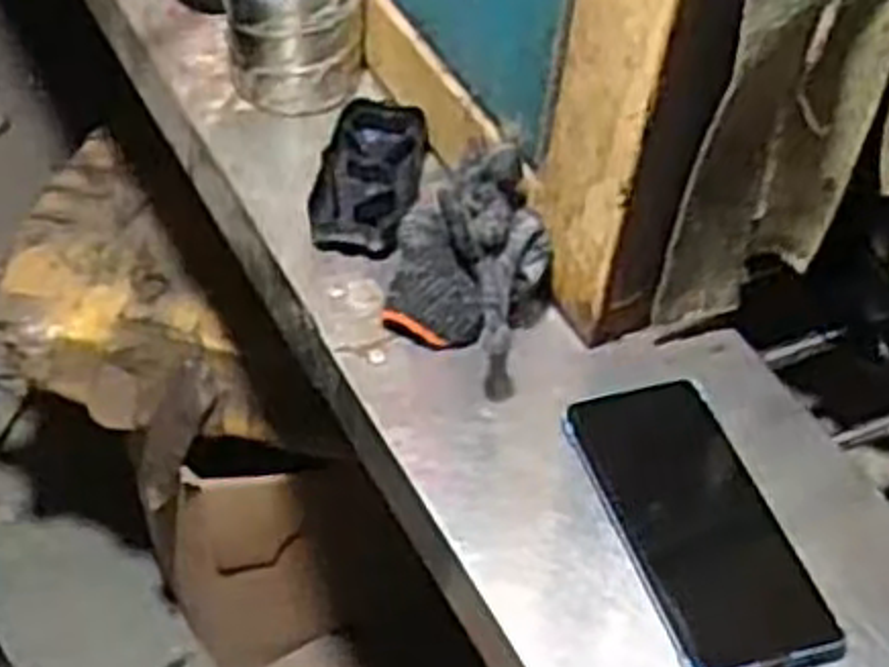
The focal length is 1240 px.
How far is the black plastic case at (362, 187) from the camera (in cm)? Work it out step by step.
Endpoints: (390, 101), (352, 253)
Real size ≈ 9.0 cm
Size in pixels = sqrt((390 - 352)^2 + (253 - 101)^2) = 157 px
Depth = focal length * real size / size in pixels = 1240 * 9.0 / 157 = 71.1 cm
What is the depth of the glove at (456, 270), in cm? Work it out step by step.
Endpoints: (508, 141), (442, 349)
Real size ≈ 11.3 cm
Size in pixels = sqrt((508 - 442)^2 + (349 - 141)^2) = 218 px
Depth = focal length * real size / size in pixels = 1240 * 11.3 / 218 = 64.3 cm
